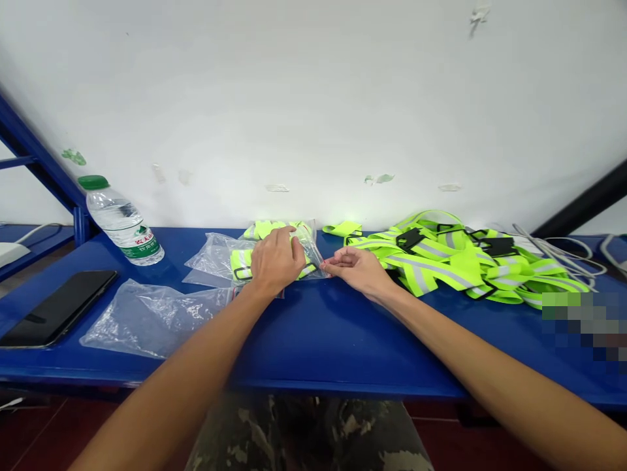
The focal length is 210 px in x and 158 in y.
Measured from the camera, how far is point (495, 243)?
0.474 metres

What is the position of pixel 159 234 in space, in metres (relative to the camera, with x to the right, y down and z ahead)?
(-0.425, -0.004, 0.499)

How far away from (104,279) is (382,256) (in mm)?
534

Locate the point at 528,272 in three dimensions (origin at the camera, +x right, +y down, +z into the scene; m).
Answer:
(0.328, 0.078, 0.388)

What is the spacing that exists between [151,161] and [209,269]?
0.329 metres

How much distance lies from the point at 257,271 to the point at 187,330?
14.6cm

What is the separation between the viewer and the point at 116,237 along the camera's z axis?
292 millimetres

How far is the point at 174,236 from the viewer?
1.683 ft

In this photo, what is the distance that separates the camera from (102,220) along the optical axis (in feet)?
0.880

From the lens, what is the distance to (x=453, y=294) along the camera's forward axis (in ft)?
1.355

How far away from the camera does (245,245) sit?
35.5 centimetres

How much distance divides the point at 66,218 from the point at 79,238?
116 mm

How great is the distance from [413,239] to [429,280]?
0.120 meters

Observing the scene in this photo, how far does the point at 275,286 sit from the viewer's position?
11.61 inches

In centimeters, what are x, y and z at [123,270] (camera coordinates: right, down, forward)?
(-39.1, 9.7, 35.7)

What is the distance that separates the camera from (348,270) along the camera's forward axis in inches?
12.39

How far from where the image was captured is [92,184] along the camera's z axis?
0.241m

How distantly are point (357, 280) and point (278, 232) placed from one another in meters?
0.149
